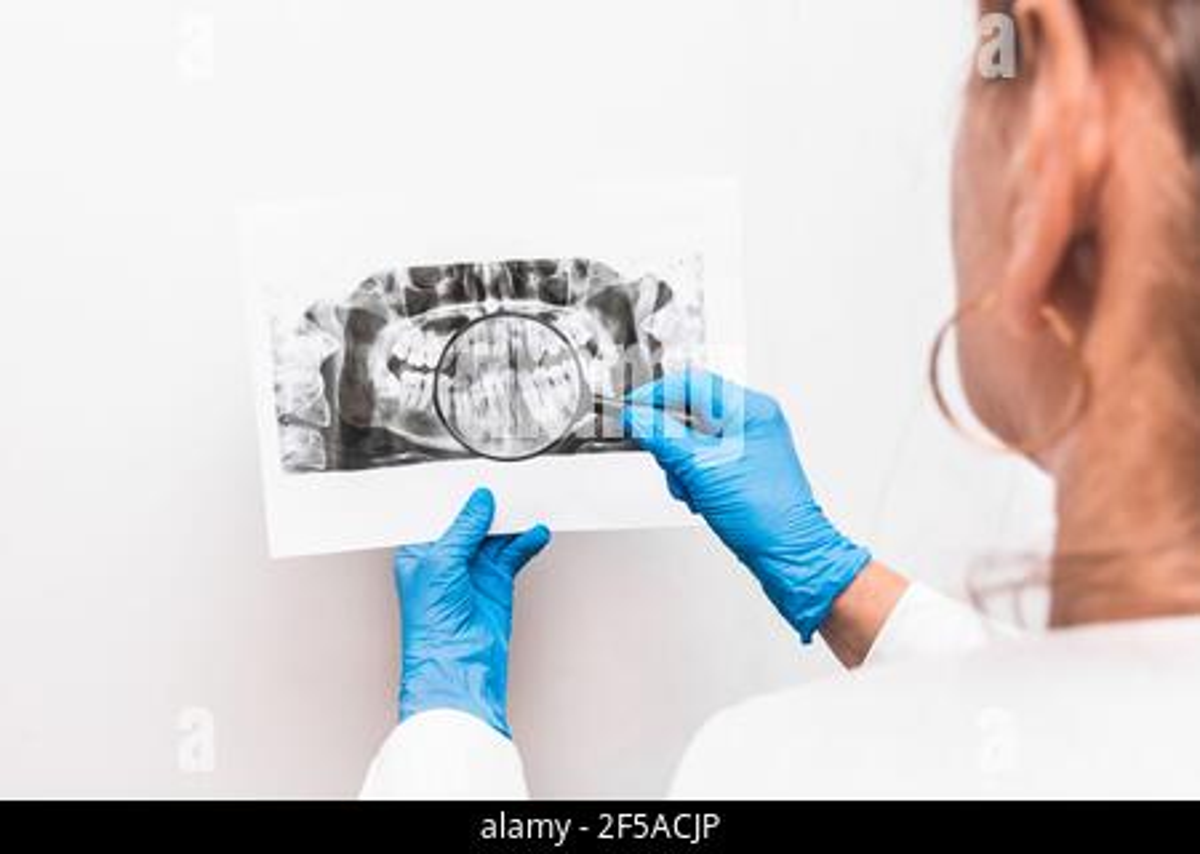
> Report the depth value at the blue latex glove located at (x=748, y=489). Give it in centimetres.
108.6 cm
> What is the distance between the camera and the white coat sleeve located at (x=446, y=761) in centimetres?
101.3 cm
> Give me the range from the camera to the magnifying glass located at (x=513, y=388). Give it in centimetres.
107.3 cm
